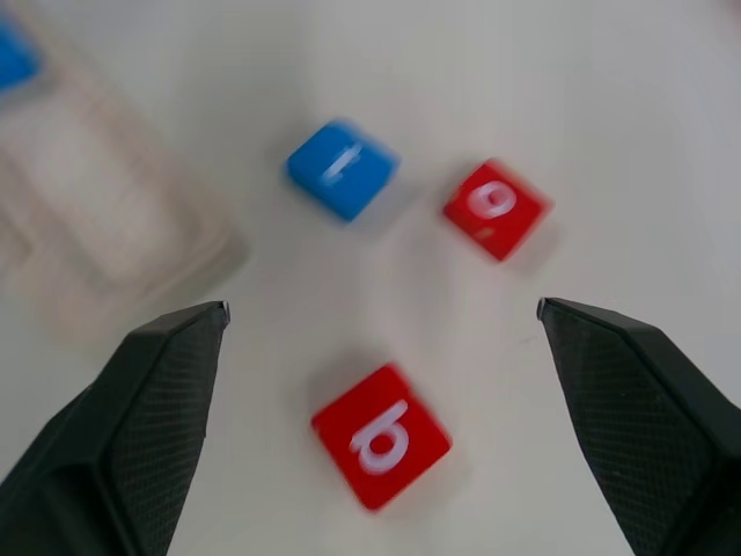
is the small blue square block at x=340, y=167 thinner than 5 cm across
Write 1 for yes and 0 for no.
1
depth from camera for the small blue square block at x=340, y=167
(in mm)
172
